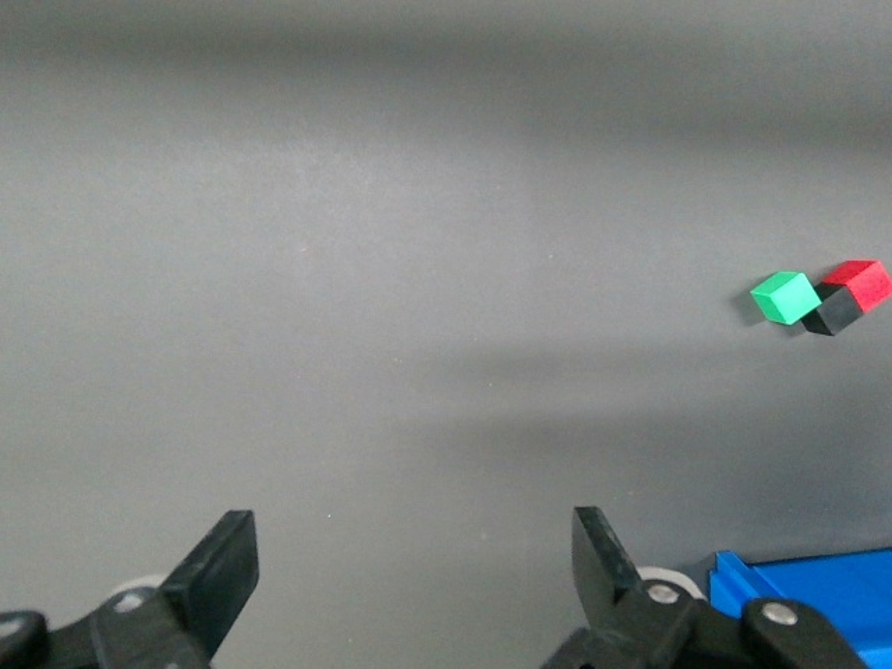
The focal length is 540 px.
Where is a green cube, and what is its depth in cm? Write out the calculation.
Location: (785, 296)
Opposite edges: (772, 276), (800, 319)
Span in pixels = sqrt((800 - 772)**2 + (319 - 276)**2) = 51 px
Actual span ~ 4.7 cm
Depth = focal length * actual span / span in pixels = 540 * 4.7 / 51 = 49.8 cm
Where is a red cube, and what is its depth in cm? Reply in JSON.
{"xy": [866, 278], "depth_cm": 49.0}
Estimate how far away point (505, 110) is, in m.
0.487
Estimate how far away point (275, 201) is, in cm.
49.5
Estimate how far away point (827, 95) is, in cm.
49.2
